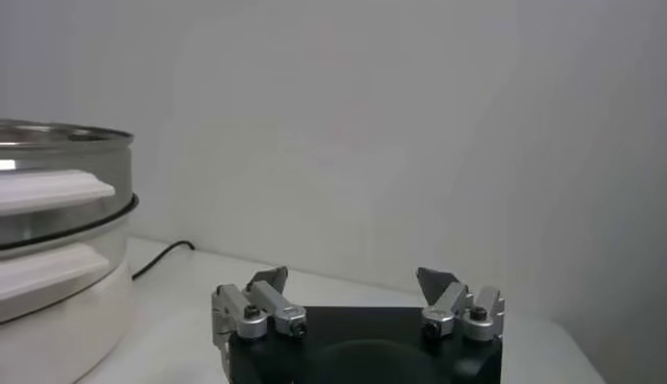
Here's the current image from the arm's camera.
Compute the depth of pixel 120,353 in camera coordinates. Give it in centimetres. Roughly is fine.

36cm

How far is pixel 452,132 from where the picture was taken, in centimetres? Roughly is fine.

49cm

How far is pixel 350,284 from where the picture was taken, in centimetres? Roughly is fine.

56cm

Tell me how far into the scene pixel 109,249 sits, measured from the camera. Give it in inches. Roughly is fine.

13in

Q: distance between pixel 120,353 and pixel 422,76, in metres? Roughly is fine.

0.50m

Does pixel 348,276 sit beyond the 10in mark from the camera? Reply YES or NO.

YES

